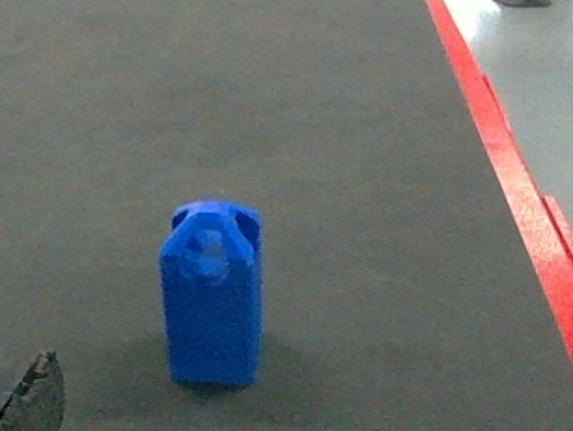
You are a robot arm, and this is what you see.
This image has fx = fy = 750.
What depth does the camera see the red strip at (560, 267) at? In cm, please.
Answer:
49.8 centimetres.
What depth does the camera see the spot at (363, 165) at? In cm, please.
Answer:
62.0 centimetres.
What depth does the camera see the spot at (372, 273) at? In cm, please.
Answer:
48.3 centimetres.
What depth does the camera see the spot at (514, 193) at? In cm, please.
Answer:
58.6 centimetres.
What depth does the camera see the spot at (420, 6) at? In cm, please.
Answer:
104.1 centimetres.
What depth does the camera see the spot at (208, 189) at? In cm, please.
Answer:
57.7 centimetres.
